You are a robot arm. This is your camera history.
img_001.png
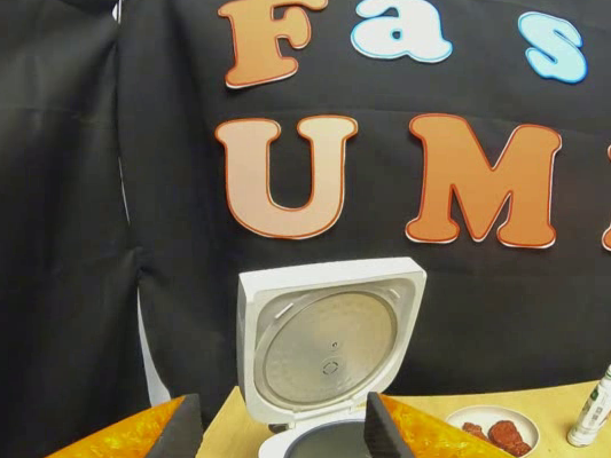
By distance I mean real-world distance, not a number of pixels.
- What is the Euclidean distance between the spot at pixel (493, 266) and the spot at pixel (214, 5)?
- about 95.7 cm
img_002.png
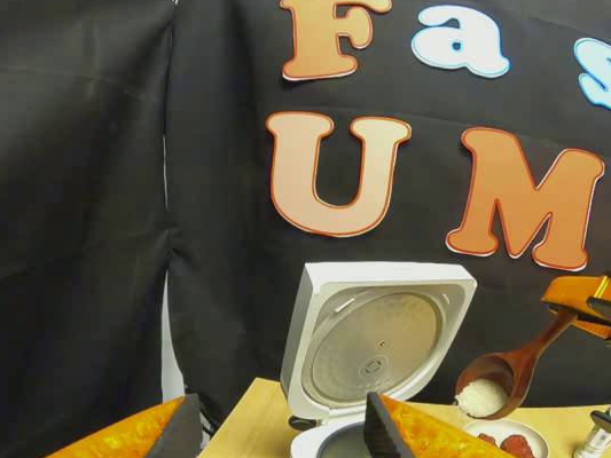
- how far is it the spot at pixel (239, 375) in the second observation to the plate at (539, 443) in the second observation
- about 79.2 cm
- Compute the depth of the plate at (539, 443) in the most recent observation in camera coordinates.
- about 50.1 cm
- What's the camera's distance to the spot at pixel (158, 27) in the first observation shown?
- about 78.0 cm
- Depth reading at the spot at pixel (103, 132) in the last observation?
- about 65.9 cm
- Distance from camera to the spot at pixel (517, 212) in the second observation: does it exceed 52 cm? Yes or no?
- yes
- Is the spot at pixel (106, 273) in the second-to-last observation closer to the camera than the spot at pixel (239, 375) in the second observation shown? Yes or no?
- yes
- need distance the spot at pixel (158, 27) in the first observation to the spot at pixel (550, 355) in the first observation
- about 135.9 cm
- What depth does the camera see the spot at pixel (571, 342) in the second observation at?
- about 64.1 cm
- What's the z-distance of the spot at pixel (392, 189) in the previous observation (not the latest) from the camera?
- about 73.4 cm
